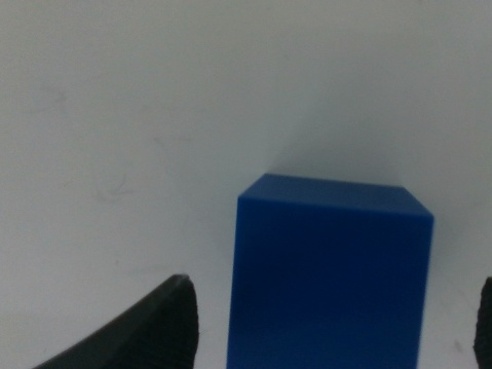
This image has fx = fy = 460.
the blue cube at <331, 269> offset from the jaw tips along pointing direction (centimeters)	2.0
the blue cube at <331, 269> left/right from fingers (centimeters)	left by 0.1
